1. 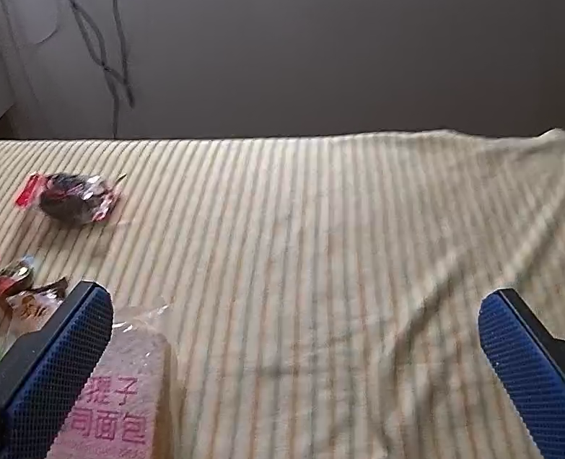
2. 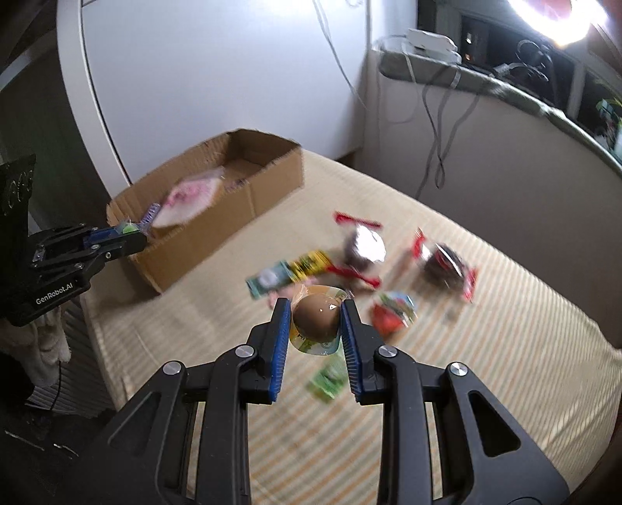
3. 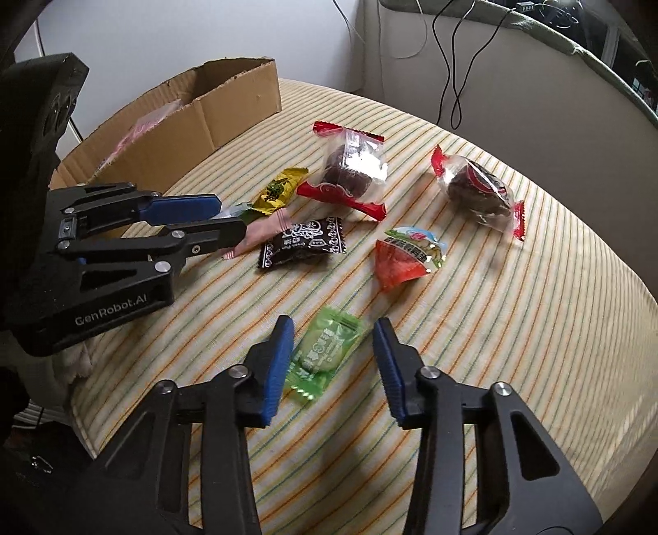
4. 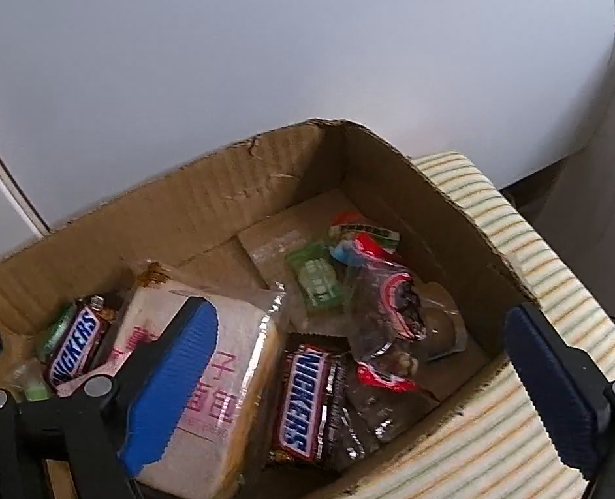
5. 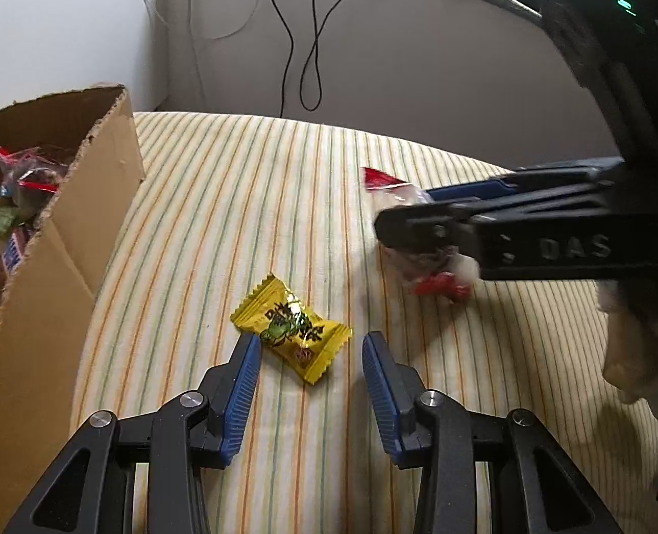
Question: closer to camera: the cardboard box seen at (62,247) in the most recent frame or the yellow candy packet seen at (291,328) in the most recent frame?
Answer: cardboard box

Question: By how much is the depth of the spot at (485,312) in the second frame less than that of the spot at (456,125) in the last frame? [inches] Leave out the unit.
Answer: 13.2

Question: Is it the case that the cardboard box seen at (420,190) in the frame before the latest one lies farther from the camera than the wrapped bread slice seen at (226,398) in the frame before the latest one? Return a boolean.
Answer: true

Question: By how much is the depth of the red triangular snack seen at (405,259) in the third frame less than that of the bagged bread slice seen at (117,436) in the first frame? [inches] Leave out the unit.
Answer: 1.4

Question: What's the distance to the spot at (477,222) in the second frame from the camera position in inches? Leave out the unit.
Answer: 20.6

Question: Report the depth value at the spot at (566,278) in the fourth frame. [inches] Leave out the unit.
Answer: 8.6

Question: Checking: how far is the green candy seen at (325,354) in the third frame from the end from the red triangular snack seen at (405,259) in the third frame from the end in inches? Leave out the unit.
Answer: 2.4

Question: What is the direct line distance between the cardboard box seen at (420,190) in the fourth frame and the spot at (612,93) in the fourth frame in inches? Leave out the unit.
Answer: 16.2

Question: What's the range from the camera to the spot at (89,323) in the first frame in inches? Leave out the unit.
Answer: 3.9

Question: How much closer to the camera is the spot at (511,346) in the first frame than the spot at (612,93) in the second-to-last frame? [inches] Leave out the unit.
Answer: 11.3

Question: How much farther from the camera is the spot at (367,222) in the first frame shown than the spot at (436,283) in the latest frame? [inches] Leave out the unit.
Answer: 6.2

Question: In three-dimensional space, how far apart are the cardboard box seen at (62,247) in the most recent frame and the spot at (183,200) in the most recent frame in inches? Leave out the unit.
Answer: 3.4

